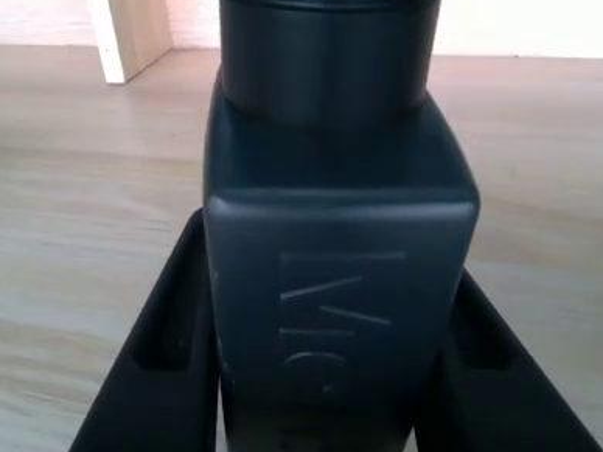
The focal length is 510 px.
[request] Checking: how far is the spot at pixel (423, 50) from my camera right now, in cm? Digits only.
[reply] 7.3
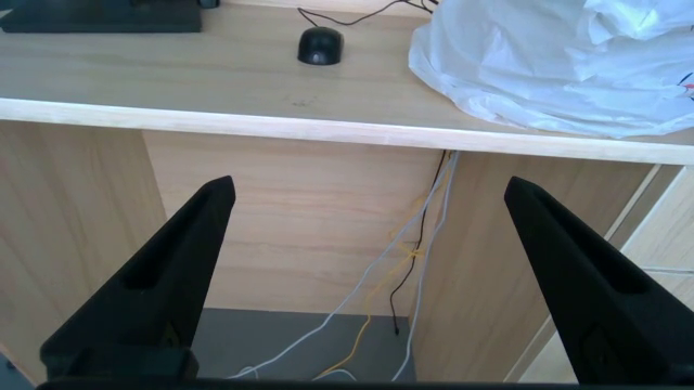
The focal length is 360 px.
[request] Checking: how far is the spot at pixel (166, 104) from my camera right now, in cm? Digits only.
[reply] 29.0
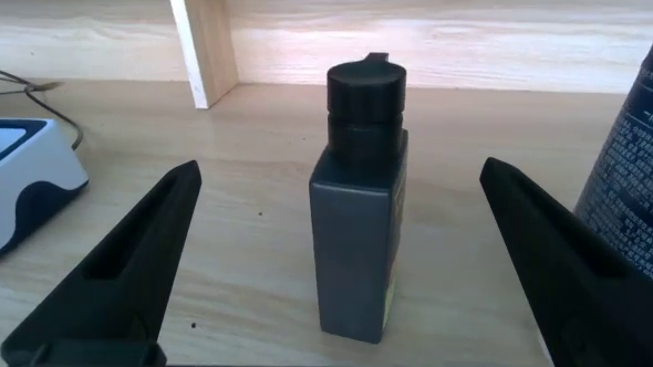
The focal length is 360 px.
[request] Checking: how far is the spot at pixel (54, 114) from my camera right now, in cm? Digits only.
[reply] 49.0
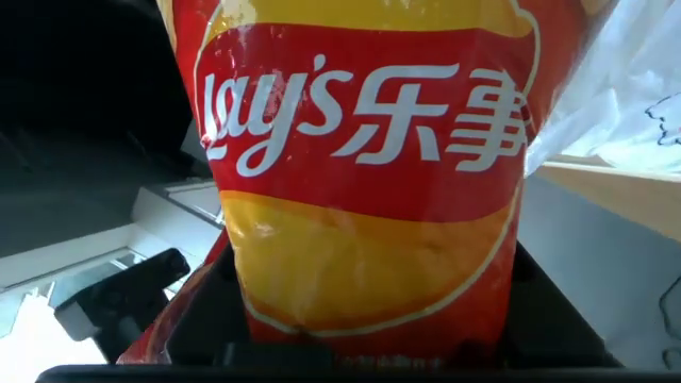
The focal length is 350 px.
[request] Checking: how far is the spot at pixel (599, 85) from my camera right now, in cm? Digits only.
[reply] 37.4
